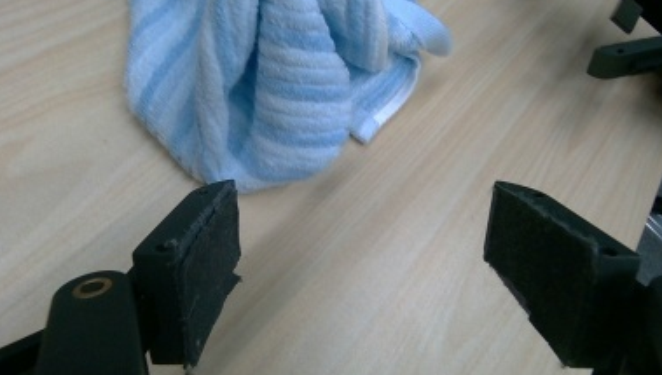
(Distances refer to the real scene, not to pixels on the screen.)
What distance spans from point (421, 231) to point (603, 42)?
0.252 meters

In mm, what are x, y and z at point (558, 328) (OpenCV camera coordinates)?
(45, 28, 75)

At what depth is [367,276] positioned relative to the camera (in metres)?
0.174

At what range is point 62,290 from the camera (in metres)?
0.065

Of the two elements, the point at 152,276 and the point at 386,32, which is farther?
the point at 386,32

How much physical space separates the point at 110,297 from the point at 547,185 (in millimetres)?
237

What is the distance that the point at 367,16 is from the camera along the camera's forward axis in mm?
151

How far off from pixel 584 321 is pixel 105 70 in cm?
19.5

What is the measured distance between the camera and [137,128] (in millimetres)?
165

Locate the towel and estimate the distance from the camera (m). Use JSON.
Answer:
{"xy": [283, 68], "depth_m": 0.137}

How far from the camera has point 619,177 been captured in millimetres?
252

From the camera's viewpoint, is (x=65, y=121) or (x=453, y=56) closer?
(x=65, y=121)

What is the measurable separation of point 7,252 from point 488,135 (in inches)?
9.37

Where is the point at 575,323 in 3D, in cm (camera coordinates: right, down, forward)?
(4.5, 2.5, 7.0)

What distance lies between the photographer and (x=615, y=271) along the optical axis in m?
0.065

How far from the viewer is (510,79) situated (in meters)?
0.254

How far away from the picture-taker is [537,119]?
0.813ft
